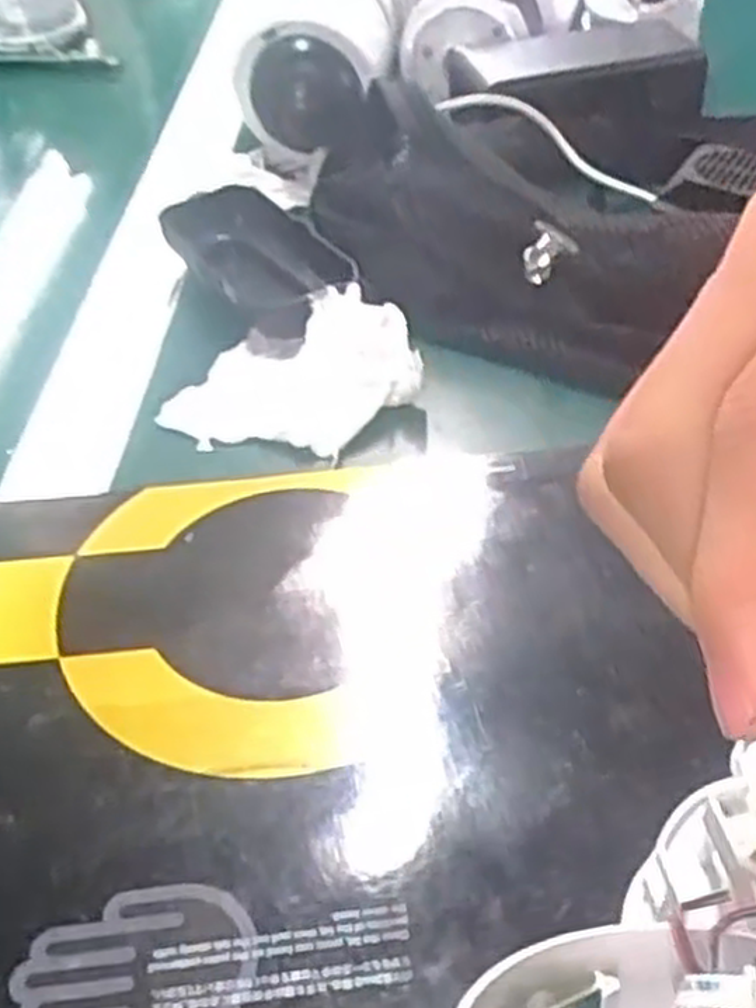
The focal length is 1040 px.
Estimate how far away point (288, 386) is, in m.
0.399
